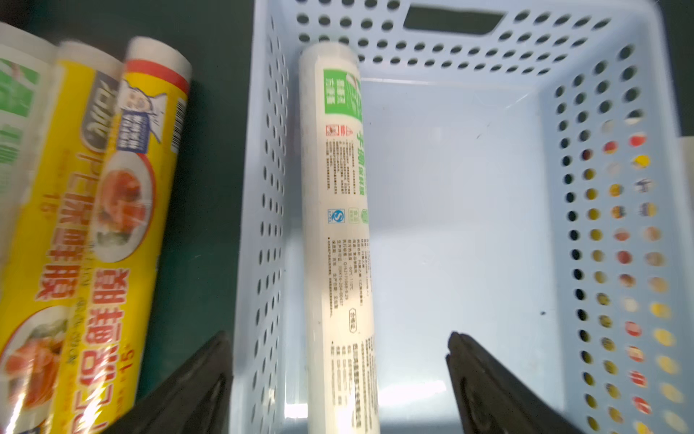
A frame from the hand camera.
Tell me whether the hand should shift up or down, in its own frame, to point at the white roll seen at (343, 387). Move the gripper down.
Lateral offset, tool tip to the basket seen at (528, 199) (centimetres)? Looks like 16.5 centimetres to the right.
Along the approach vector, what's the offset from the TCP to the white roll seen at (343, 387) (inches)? 0.8 inches along the approach axis.
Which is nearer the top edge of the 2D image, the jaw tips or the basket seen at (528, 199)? The basket seen at (528, 199) is closer to the top edge than the jaw tips.
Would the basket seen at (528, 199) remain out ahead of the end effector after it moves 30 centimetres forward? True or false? false
